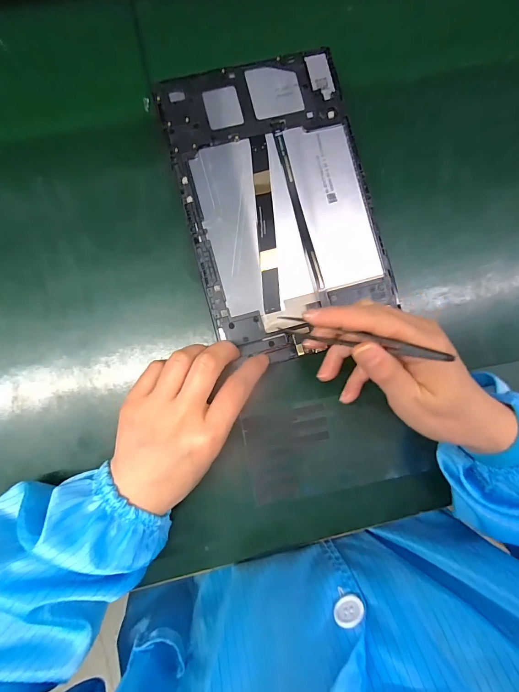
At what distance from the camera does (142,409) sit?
234 mm

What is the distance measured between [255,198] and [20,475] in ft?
0.982

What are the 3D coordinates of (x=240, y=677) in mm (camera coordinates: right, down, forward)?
(-11, 187, 194)

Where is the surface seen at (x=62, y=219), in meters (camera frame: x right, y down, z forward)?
(-0.170, -0.109, 0.298)

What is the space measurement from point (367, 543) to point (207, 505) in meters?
0.138

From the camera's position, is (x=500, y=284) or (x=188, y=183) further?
(x=500, y=284)

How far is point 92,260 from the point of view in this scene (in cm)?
29.8

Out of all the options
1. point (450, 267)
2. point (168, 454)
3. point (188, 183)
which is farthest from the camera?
point (450, 267)

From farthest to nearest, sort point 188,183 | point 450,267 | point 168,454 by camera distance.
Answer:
point 450,267 → point 188,183 → point 168,454

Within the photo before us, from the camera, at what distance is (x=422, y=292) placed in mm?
316

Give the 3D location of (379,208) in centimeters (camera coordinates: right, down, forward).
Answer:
(10.9, -12.4, 31.1)

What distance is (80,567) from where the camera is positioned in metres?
0.215

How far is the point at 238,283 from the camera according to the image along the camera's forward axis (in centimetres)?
27.8

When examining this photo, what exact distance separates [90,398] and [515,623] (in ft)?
1.082

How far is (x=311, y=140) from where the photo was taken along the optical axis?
287mm

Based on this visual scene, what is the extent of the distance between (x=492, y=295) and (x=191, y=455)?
0.301m

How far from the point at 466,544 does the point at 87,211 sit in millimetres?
412

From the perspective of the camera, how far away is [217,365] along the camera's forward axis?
0.755ft

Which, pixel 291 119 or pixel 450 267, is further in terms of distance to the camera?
pixel 450 267

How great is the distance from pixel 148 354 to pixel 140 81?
0.811 feet

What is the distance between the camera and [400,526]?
0.304 meters

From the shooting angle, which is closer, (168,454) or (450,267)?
(168,454)

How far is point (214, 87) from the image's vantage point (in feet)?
0.924
